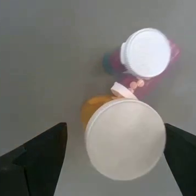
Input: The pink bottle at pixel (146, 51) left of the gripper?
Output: no
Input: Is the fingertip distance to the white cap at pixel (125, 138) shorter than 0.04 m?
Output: yes
